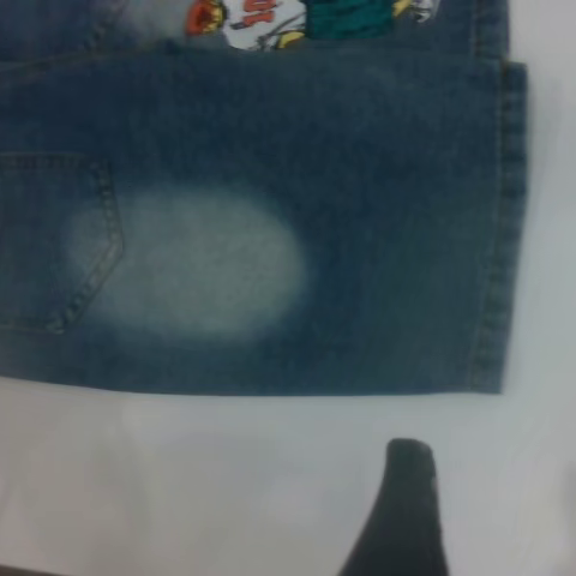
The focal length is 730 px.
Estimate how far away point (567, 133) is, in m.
0.42
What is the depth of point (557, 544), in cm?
37.3
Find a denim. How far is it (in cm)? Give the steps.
Pixel: (204, 216)
Endpoints: (247, 52), (247, 394)
Apparent size = 394 - 52 = 342 px
Real size ≈ 21.7 cm
Distance = focal length * real size / apparent size = 730 * 21.7 / 342 = 46.3 cm
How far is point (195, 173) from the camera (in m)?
0.47
